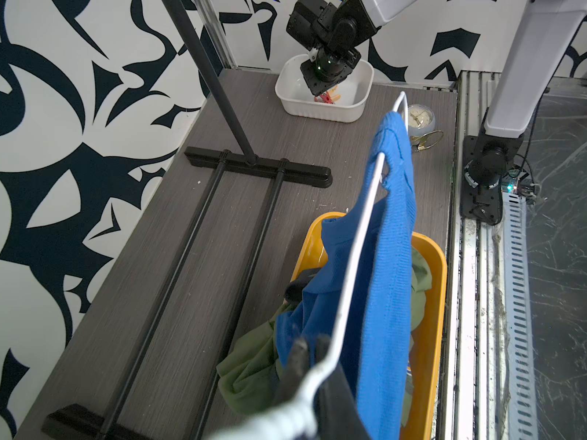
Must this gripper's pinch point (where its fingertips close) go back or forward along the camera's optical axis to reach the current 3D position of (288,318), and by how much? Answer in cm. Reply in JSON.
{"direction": "forward", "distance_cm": 25.8}

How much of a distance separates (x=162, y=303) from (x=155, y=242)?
154 millimetres

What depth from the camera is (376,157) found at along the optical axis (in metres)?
0.127

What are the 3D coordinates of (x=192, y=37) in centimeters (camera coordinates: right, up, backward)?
(-14.2, 24.3, -35.0)

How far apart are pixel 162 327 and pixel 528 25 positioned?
73.3 centimetres

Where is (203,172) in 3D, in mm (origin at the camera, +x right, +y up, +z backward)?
(-233, 119, -656)

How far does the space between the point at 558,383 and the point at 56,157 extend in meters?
0.924

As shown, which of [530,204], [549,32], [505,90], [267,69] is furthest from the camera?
[267,69]

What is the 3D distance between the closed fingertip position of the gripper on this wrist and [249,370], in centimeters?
29.9

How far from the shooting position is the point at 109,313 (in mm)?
555

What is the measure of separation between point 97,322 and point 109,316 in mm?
26

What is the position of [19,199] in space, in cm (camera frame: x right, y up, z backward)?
(-46.0, 3.4, -44.4)

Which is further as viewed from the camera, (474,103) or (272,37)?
(272,37)

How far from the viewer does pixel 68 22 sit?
1.479 ft

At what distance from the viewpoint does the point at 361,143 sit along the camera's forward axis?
607 millimetres

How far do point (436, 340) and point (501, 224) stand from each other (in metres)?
0.279

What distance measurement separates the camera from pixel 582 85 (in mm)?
550

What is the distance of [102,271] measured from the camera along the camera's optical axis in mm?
592

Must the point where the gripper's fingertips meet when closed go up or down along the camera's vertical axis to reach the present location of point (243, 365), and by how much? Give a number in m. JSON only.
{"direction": "down", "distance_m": 0.147}

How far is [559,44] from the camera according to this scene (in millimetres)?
271

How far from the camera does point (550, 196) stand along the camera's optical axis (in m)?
0.472

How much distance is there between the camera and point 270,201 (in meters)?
0.549

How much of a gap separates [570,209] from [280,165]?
23.62 inches

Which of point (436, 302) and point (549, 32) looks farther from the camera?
point (436, 302)

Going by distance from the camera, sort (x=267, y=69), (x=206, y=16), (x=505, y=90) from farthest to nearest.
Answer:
1. (x=267, y=69)
2. (x=206, y=16)
3. (x=505, y=90)

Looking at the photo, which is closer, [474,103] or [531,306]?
[531,306]

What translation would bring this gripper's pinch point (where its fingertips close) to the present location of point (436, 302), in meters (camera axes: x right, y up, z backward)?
(0.226, -0.077, -0.292)
